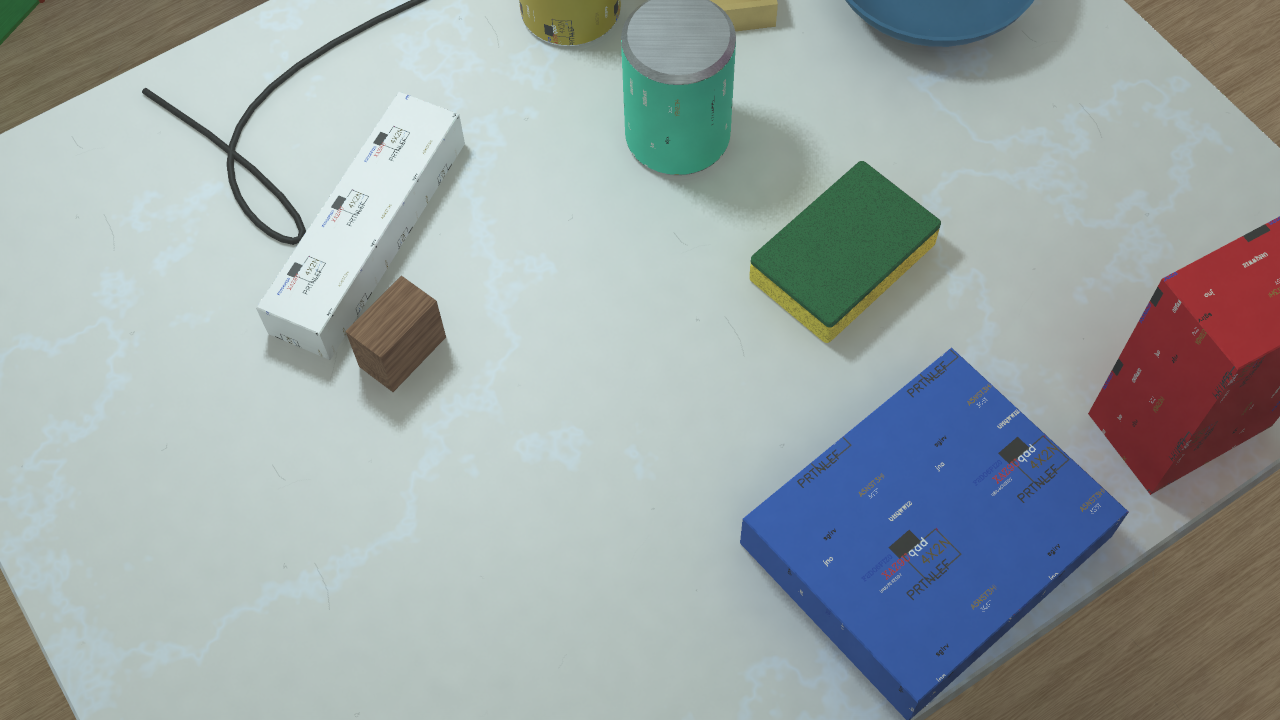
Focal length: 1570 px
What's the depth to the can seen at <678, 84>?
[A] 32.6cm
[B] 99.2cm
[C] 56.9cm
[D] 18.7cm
B
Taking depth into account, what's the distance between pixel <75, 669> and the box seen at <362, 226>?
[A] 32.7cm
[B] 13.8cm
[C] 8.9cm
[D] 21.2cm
A
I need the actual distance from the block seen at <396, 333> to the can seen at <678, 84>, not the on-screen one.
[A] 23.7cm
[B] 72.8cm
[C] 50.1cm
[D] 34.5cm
A
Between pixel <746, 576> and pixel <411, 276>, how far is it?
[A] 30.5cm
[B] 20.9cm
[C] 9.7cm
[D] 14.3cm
A
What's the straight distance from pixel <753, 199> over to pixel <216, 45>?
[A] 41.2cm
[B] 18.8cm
A
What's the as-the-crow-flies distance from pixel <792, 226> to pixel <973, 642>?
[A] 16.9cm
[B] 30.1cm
B
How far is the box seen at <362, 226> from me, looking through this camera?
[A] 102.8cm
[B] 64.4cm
A
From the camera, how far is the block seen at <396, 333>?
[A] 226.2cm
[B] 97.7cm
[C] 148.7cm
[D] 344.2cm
B
